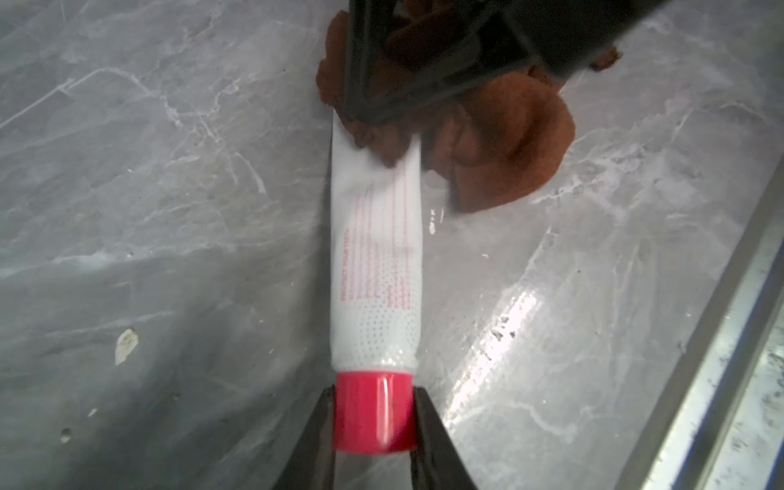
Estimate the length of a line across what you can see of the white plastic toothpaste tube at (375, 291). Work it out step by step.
Actual span ≈ 10.7 cm
Opposite edges: (375, 453), (376, 157)
Apparent span = √((376 − 375)² + (453 − 157)²) = 296 px
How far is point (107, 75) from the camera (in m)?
0.154
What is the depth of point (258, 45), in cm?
16.4
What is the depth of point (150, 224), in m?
0.134
